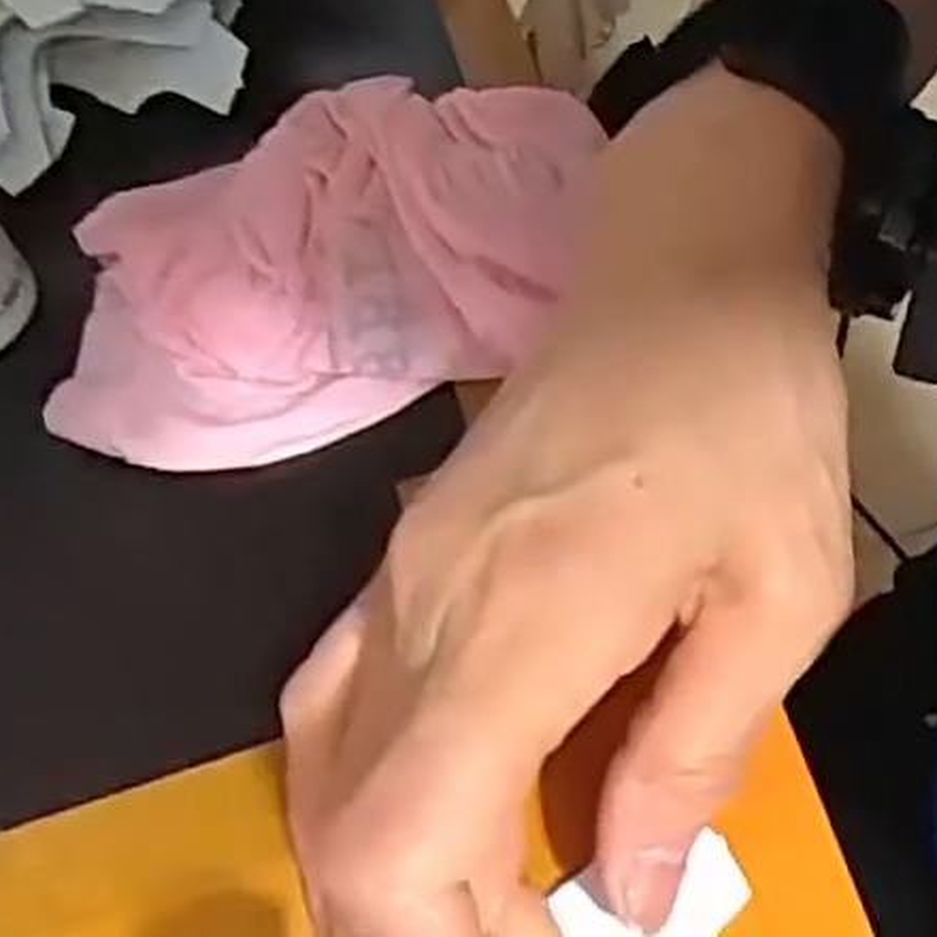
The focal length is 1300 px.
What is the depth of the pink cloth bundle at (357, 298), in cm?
31.7
